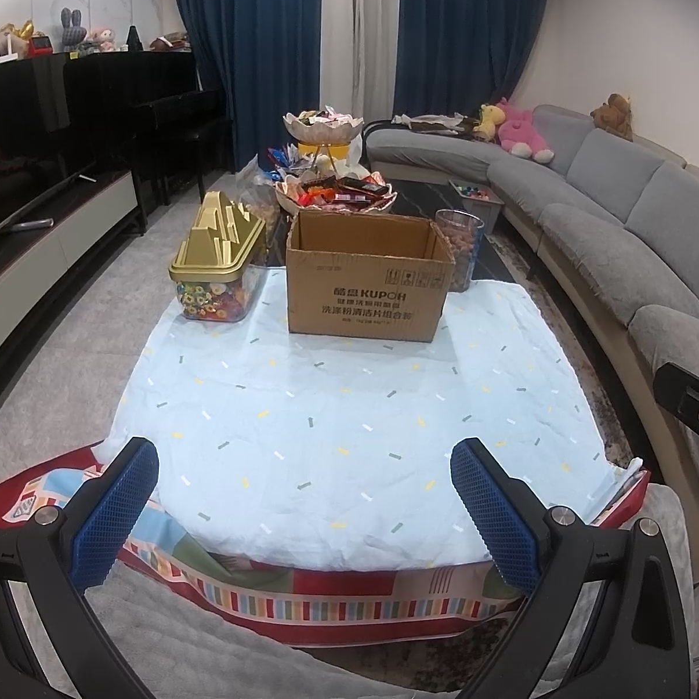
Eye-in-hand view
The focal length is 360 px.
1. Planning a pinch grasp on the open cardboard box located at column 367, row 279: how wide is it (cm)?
23.1 cm
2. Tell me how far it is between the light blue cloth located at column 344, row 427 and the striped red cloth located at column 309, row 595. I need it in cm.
23.0 cm
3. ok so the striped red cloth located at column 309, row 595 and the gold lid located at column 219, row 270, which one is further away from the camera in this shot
The gold lid
